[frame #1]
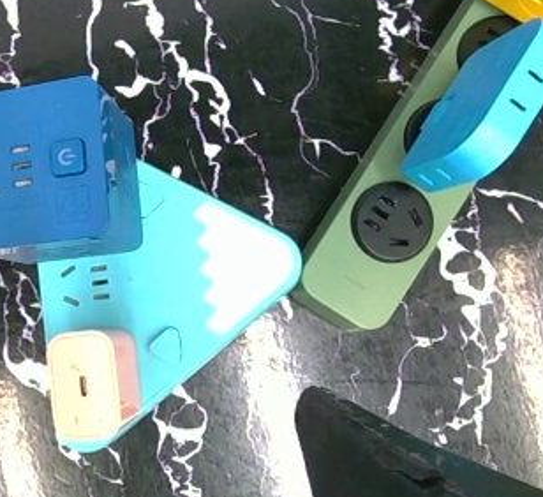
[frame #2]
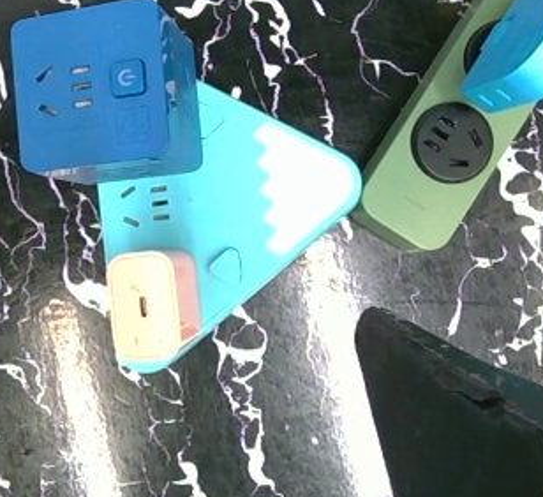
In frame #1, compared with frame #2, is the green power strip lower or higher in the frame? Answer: lower
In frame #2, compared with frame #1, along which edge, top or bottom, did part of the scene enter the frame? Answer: bottom
